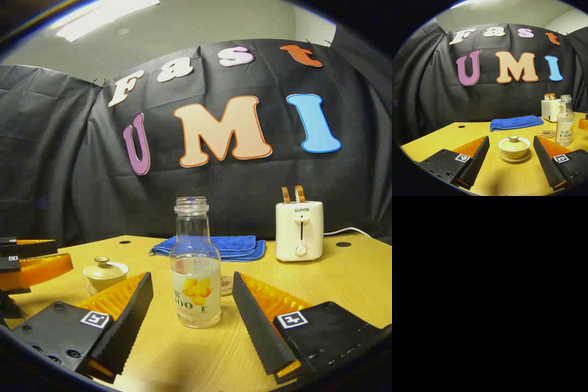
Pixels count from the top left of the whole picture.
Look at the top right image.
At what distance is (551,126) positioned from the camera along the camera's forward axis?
0.360m

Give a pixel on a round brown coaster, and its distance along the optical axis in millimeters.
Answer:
(546, 134), 282 millimeters

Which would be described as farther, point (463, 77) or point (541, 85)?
point (463, 77)

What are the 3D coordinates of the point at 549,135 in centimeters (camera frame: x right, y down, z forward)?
(23.0, 17.6, 26.3)

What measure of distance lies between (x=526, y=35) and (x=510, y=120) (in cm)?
95.8

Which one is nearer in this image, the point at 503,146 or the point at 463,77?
the point at 503,146

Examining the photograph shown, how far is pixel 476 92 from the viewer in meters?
0.710

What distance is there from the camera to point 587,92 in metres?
0.370

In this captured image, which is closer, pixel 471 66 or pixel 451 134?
pixel 451 134

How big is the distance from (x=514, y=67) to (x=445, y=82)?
621mm

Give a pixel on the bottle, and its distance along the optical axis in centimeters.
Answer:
(564, 121), 15.7 centimeters

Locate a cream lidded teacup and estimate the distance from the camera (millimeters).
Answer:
(514, 147), 164 millimeters

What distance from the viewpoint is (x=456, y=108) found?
735mm

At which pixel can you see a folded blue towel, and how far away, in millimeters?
(516, 122), 514 millimeters

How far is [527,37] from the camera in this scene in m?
0.626

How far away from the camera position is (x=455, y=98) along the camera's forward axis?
0.729 meters

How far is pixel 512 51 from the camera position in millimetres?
651

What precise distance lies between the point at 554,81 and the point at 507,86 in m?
0.417

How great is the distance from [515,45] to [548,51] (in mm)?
333

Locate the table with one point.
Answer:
[501,177]

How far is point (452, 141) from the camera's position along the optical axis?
34.3cm

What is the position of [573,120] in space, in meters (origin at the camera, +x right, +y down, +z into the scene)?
(0.211, 0.068, 0.142)
